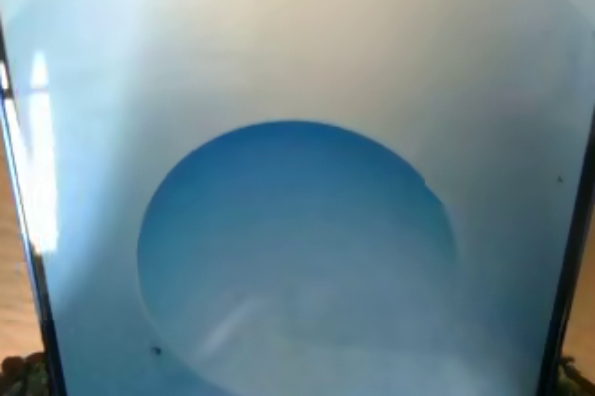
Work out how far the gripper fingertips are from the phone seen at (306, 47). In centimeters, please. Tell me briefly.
Right now, the phone seen at (306, 47) is 5.5 centimeters from the gripper tips.
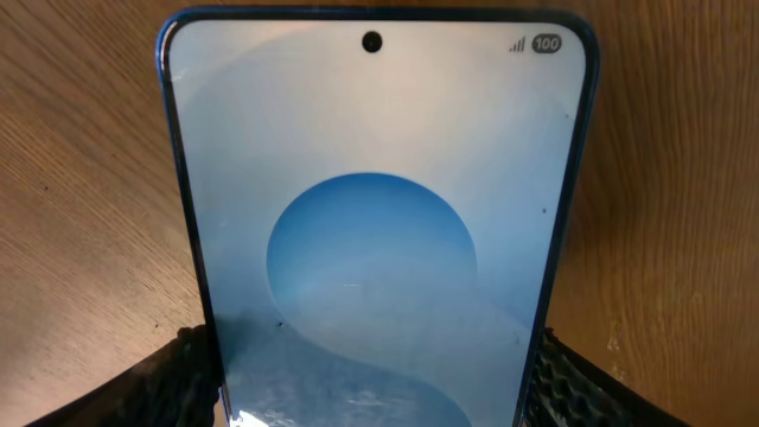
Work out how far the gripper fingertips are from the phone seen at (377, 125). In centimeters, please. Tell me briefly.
Right now, the phone seen at (377, 125) is 5.5 centimeters from the gripper tips.
